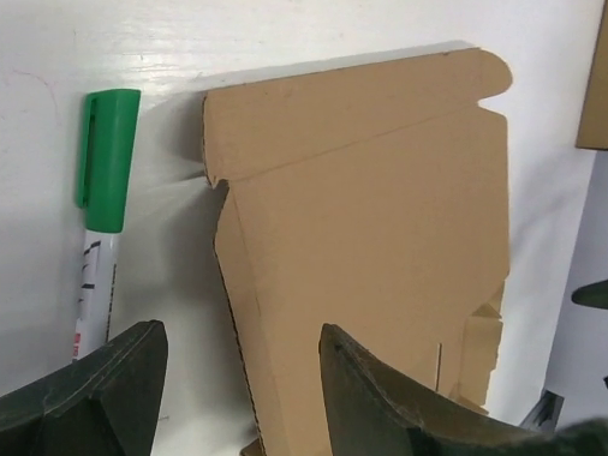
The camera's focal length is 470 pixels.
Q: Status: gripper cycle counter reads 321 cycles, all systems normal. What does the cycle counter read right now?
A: 321 cycles
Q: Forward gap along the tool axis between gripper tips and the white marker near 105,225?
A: 0.016 m along the approach axis.
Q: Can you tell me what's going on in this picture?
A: Dark gripper fingers reach over a white surface where a piece of folded brown cardboard lies beside a white marker with a green cap.
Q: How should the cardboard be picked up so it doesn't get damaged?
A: Grip it gently by an edge or flap so it doesn't bend or crush.
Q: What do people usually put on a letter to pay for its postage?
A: A stamp
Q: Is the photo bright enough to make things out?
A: Yes, the light is soft and even enough to see the main objects clearly.
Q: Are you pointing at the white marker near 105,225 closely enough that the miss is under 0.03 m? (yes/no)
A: No
